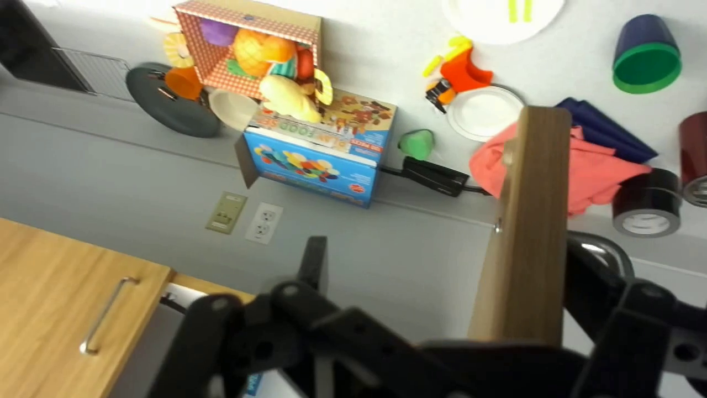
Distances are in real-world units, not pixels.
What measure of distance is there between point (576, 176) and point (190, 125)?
0.987m

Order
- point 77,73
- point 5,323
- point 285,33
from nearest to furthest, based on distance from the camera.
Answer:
point 5,323, point 285,33, point 77,73

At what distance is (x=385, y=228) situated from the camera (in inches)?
39.87

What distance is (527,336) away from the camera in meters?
0.126

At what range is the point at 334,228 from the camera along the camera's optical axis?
3.345 feet

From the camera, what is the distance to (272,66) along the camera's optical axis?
77.6cm

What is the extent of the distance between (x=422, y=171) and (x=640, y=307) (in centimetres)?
93.5

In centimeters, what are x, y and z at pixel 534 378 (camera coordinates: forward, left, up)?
(8.5, -3.8, -3.8)

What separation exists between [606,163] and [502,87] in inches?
10.35

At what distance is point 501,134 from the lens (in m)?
0.860

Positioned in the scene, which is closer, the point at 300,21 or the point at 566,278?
the point at 566,278

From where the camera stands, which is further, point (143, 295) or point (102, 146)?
point (102, 146)

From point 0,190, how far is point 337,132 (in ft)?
3.291

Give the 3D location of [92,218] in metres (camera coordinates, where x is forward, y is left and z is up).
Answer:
(1.076, 0.697, -0.048)

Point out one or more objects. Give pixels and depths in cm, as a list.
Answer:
- closed cabinet door [72,310]: 57.6 cm

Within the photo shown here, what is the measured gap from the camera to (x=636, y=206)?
785mm

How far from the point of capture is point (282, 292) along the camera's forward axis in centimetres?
11.4

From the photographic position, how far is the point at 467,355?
9.2cm
